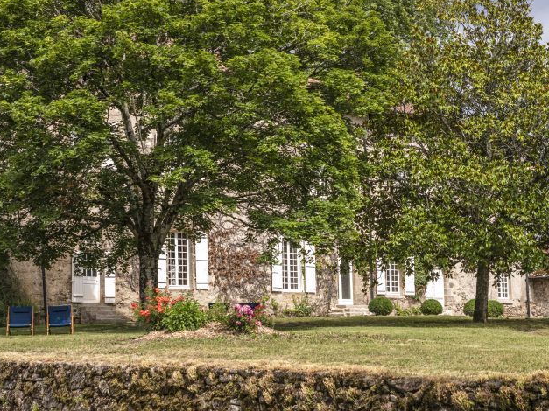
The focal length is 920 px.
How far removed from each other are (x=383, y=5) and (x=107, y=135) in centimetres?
1541

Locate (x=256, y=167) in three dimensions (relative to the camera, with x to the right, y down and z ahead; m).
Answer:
(-0.39, -0.85, 20.64)

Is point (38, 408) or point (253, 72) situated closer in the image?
point (38, 408)

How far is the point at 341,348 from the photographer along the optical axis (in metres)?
13.9

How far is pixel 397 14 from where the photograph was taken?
3250cm

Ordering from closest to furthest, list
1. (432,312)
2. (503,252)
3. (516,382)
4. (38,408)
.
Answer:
(516,382), (38,408), (503,252), (432,312)

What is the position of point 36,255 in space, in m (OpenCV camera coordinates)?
(-5.81, 1.23, 22.71)

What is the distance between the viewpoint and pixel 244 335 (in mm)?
17004

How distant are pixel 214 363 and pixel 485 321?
1674cm

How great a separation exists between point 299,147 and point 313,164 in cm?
76

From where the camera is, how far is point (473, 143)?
2405cm

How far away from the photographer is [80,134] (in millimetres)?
19511

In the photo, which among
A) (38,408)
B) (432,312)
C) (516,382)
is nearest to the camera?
(516,382)

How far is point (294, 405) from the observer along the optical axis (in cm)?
808

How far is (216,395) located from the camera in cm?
886

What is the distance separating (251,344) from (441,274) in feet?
67.7

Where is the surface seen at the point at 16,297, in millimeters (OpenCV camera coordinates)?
(-7436, 2667, 26805)

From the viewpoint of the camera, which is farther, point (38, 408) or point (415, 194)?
point (415, 194)

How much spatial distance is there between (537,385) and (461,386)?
0.65m

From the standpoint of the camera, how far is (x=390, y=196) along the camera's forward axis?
24.7m

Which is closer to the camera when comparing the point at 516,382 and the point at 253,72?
the point at 516,382

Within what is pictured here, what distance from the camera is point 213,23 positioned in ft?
65.3

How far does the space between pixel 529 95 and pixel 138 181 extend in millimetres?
9994
